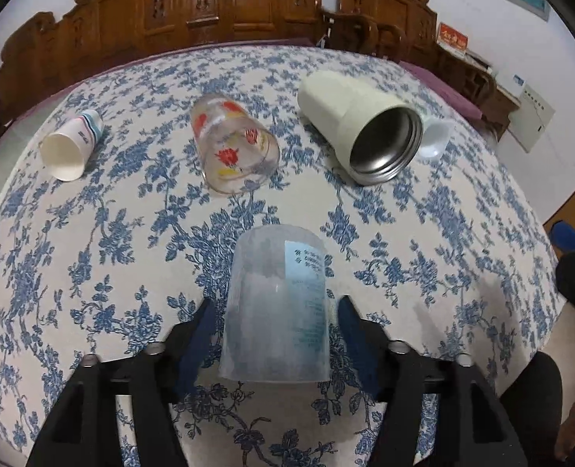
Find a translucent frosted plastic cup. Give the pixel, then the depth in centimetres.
(275, 306), 10 centimetres
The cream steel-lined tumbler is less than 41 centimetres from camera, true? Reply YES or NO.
YES
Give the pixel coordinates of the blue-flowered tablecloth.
(82, 255)
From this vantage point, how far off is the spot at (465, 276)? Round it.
The spot at (465, 276) is at a depth of 19 centimetres.
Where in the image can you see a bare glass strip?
I can't find the bare glass strip in this picture.
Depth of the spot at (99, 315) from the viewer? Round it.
The camera is separated from the spot at (99, 315) by 13 centimetres.
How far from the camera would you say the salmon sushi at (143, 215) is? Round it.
I can't find the salmon sushi in this picture.
